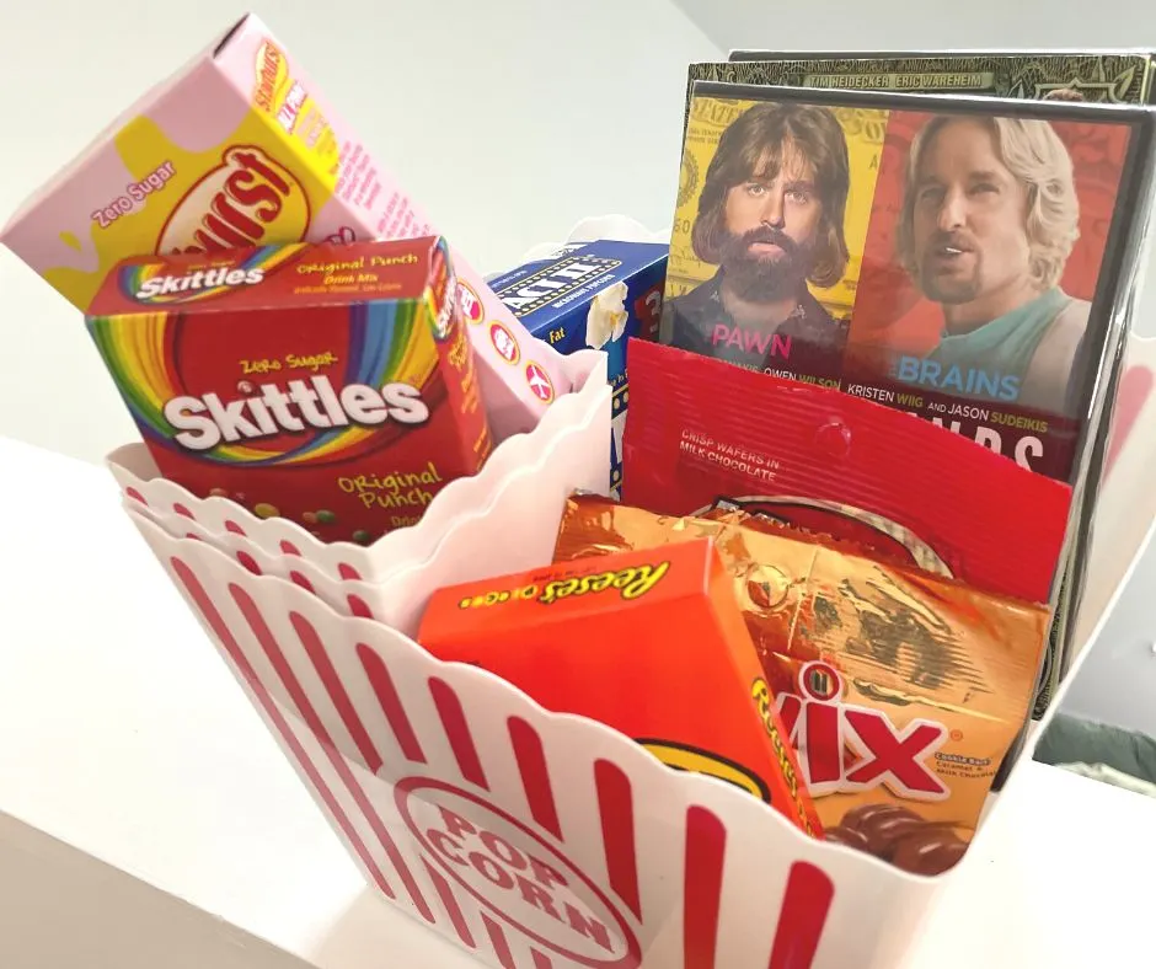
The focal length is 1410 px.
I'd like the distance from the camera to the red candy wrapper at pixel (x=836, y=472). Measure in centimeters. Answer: roughly 41.3 cm
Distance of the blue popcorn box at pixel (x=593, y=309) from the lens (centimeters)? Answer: roughly 47.2 cm
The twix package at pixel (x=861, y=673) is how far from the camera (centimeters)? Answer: roughly 38.4 cm
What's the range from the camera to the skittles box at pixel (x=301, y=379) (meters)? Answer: roughly 0.365 m
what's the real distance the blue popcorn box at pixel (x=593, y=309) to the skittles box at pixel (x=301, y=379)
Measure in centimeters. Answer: roughly 13.5 cm
